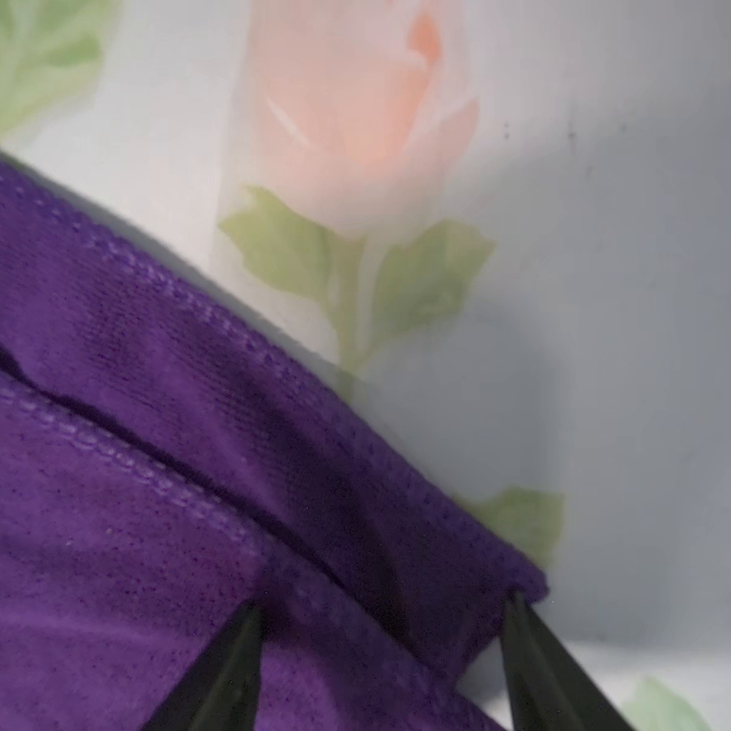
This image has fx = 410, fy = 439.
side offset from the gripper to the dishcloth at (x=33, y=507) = Left by 8 cm
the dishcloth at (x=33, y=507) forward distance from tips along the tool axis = 1 cm
